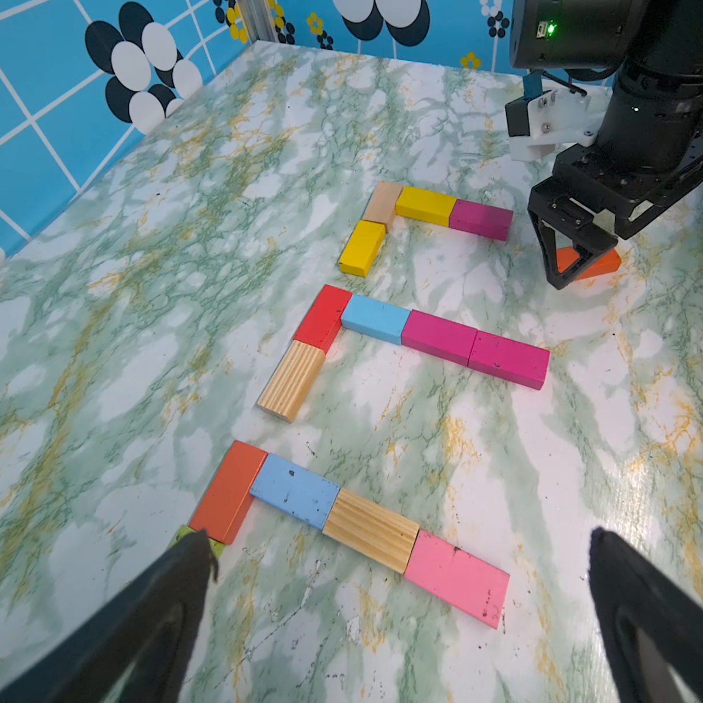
[request] How far must the jaws travel forward to reach the level of the magenta block at (511, 359)? [cm]
[reply] 21.0 cm
[request] Between the yellow block at (367, 240) and the plain wood block at (362, 525), which lies closer to the gripper fingers?
[reply] the plain wood block
[request] If I wanted my jaws lined up with the magenta block at (511, 359), how far would I slide sideways? [cm]
[reply] right by 9.7 cm
